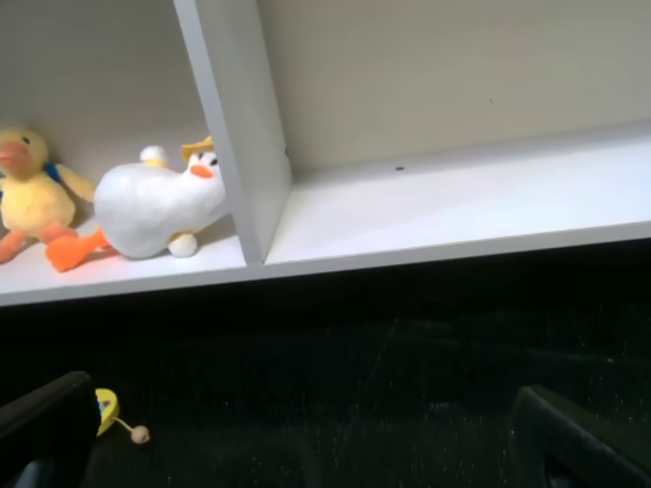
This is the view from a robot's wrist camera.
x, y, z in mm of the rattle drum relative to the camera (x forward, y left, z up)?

[340, 153, -121]

